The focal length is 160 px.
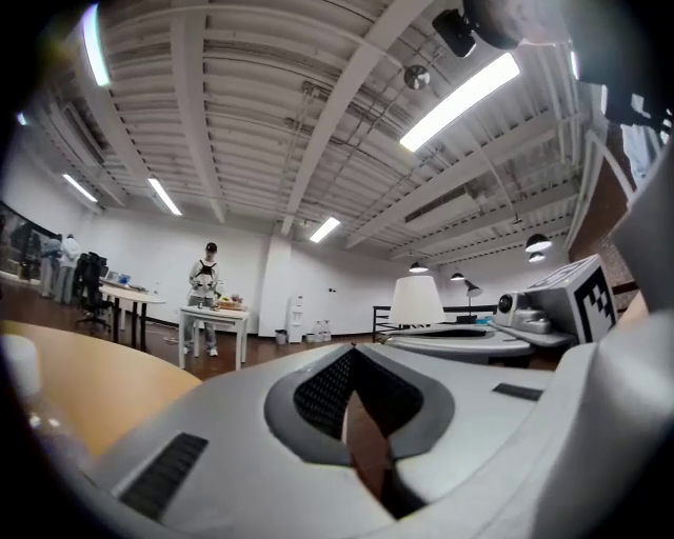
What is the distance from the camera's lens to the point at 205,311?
1.380 metres

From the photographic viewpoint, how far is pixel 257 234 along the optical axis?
340.3 cm

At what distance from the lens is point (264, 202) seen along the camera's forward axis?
2888 millimetres

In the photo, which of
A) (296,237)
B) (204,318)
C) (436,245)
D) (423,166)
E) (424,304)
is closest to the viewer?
(424,304)

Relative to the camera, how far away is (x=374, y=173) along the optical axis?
2.156 m

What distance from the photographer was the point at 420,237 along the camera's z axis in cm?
419.8

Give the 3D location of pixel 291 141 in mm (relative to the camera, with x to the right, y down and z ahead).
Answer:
(-712, -1534, 1635)

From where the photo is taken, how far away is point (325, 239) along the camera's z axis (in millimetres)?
4214

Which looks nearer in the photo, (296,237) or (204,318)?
(204,318)

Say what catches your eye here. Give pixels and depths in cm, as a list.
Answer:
- lamp [417,302]: 48.7 cm

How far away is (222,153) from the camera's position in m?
1.630

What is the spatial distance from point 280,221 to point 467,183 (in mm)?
3872

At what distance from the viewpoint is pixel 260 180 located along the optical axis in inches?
89.99

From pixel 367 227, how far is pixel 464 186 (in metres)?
2.140

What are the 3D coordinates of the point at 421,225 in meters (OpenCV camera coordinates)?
(1.484, -0.761, 2.977)

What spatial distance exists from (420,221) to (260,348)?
12.384 feet

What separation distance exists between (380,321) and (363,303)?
2.319 feet

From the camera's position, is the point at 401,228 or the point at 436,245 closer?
the point at 401,228
